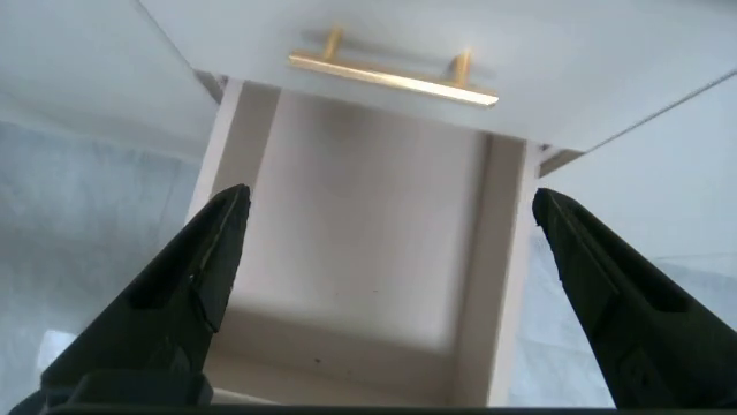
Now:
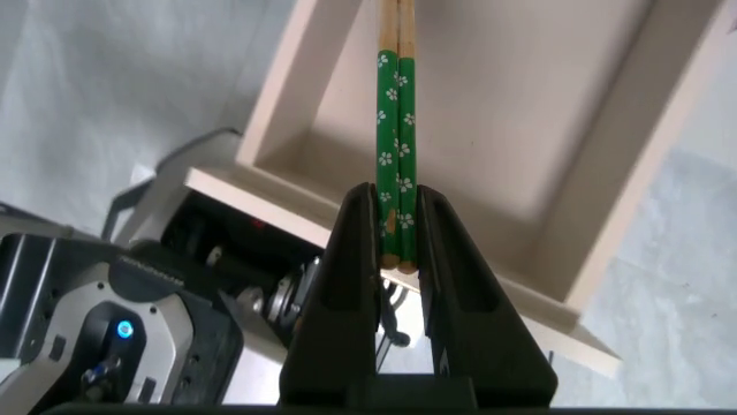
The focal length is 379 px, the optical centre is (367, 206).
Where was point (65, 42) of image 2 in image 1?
out of view
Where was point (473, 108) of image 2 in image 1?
[370, 258]
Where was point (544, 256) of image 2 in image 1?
[461, 387]
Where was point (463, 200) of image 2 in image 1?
[380, 343]
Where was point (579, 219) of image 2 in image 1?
[479, 348]
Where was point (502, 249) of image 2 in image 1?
[426, 384]
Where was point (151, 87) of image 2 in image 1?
[60, 267]
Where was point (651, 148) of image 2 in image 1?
[511, 281]
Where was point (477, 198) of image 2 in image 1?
[392, 339]
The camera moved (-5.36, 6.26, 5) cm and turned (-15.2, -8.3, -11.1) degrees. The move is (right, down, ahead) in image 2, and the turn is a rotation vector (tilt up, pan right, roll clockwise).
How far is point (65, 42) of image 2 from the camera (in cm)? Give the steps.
In image 1: out of view, so can't triangulate
Depth ≈ 95.9 cm
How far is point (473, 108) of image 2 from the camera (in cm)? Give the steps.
In image 1: (370, 258)
Lens distortion: small
Without the rotation = (370, 258) rotated by (15.2, 8.3, 11.1) degrees = (425, 162)
Parallax in y = 162 − 108 = 54 px
Pixels from centre = 162 − 206 = -44 px
Depth = (focal length × move down − pixels from centre × move ahead) / parallax = (379 × 6.26 − (-44) × 5) / 54 = (2372.54 − (-220)) / 54 = 2592.54 / 54 = 48.0 cm
